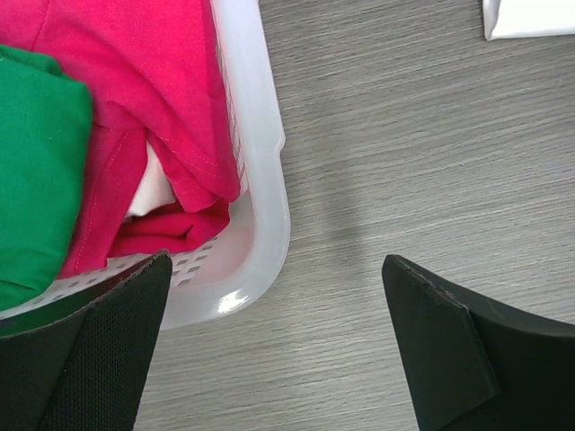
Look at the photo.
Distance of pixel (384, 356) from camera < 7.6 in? Nope
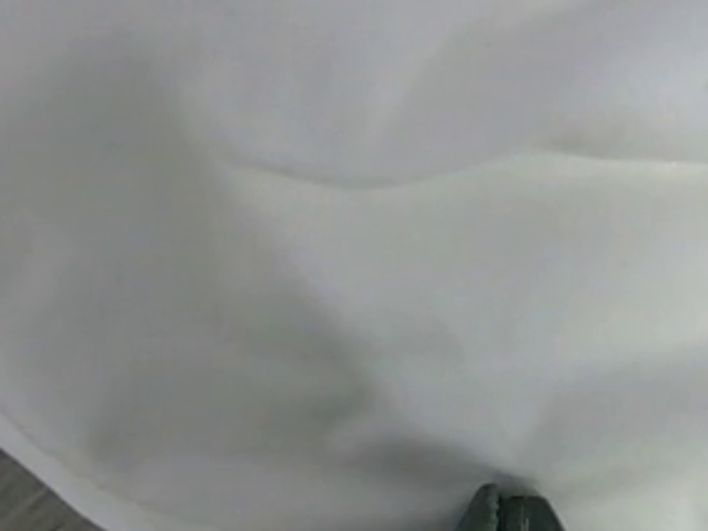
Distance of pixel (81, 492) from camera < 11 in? Yep
